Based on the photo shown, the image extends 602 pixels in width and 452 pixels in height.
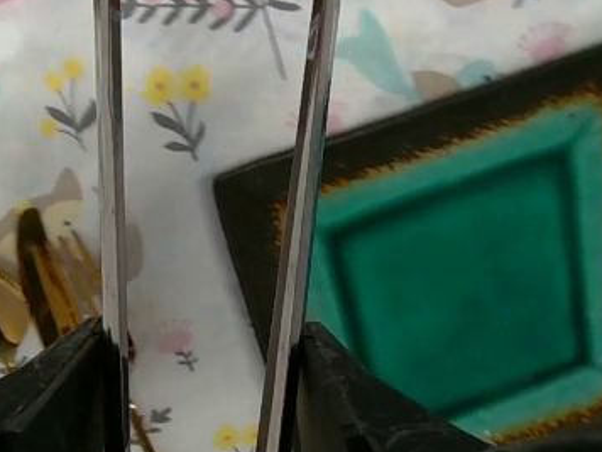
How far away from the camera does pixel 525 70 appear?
0.31 metres

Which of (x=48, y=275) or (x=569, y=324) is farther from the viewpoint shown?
(x=569, y=324)

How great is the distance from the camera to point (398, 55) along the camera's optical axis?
0.29 metres

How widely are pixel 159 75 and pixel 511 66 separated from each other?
0.512 feet

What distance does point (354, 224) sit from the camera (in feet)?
0.99

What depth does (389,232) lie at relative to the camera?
0.31m

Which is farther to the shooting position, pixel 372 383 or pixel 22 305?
pixel 22 305

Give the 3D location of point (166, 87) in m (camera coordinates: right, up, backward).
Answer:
(-0.056, 0.057, -0.272)

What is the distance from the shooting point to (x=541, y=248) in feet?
1.10

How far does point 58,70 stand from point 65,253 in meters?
0.08

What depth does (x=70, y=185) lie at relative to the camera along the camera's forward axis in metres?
0.27

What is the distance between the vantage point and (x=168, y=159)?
0.919 ft

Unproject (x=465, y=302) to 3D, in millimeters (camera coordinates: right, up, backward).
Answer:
(79, -38, -333)

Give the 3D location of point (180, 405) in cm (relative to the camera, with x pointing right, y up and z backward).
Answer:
(-5.9, -8.7, -31.5)

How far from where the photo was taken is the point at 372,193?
0.977ft

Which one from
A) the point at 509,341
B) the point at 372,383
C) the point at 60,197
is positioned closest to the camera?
the point at 372,383

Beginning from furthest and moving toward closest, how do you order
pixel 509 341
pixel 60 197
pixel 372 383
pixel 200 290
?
pixel 509 341
pixel 200 290
pixel 60 197
pixel 372 383

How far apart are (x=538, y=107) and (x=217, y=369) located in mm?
187

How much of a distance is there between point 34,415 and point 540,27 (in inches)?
11.28

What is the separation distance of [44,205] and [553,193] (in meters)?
0.23

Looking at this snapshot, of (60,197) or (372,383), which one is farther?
(60,197)

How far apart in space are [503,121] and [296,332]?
0.20 meters

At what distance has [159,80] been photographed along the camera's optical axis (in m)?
0.27
